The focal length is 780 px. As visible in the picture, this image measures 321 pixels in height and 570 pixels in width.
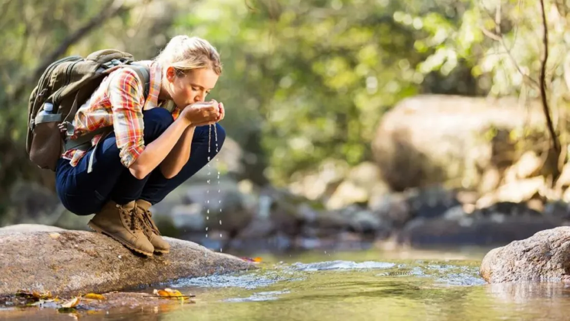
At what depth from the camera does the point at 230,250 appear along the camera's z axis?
9.47m

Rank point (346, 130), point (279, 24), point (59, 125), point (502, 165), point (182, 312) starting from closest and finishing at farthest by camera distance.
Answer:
point (182, 312) < point (59, 125) < point (502, 165) < point (279, 24) < point (346, 130)

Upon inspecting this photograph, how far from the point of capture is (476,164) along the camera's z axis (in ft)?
46.2

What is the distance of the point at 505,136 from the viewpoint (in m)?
13.7

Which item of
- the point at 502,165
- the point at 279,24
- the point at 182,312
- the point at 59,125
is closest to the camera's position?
the point at 182,312

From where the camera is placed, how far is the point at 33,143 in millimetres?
3908

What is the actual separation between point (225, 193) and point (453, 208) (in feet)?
11.8

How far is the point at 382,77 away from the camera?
777 inches

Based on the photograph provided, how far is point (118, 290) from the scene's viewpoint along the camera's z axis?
3906 millimetres

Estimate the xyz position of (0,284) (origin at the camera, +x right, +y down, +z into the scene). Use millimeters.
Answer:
(-1297, 565, 3564)

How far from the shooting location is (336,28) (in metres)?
18.2

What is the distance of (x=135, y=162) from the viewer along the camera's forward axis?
3.53 metres

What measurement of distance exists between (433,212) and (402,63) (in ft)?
22.6

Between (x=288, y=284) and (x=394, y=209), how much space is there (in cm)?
897

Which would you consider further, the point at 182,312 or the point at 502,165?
the point at 502,165

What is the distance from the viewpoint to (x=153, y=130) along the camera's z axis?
12.0 ft

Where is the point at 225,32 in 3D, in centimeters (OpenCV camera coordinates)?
(-138, -297, 1811)

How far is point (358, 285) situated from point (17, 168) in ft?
29.4

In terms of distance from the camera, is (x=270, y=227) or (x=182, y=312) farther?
(x=270, y=227)

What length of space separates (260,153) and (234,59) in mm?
3561

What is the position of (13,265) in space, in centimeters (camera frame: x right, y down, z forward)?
(-128, 50, 369)

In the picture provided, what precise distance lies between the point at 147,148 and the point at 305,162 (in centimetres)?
2104

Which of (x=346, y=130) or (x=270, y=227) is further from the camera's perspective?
(x=346, y=130)
